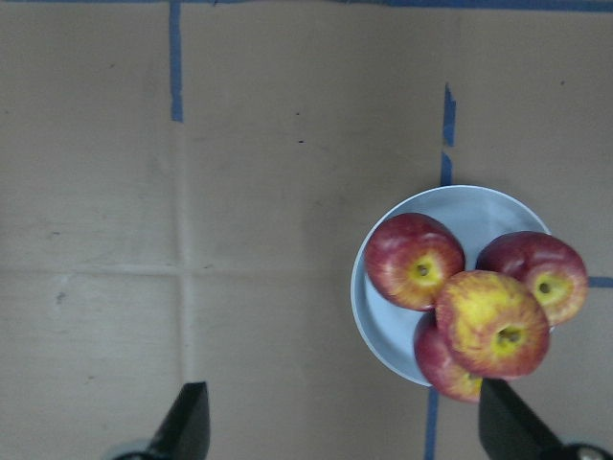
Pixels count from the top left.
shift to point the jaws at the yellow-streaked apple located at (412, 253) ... Right by 64 mm and up by 22 mm
